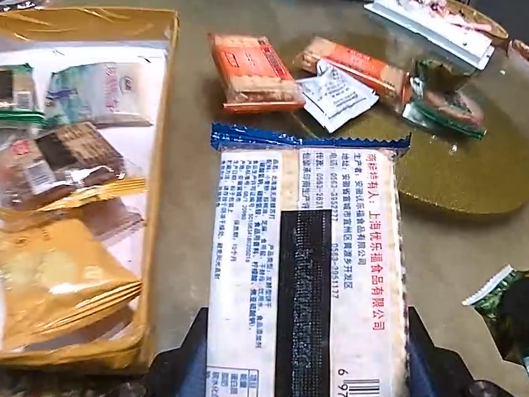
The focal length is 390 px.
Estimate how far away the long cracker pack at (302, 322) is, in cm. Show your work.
Physical size ≈ 5.4 cm
Edges: (208, 318), (405, 327)
Size in the image = √((405 − 208)² + (327 − 318)²) = 197 px
Depth = focal length × physical size / size in the image = 390 × 5.4 / 197 = 10.7 cm
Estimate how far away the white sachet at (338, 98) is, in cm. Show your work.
Physical size ≈ 5.1 cm
Edges: (316, 76), (356, 117)
Size in the image = √((356 − 316)² + (117 − 76)²) = 57 px
Depth = focal length × physical size / size in the image = 390 × 5.1 / 57 = 34.9 cm
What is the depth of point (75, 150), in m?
0.182
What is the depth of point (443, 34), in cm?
59.2
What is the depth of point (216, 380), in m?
0.094
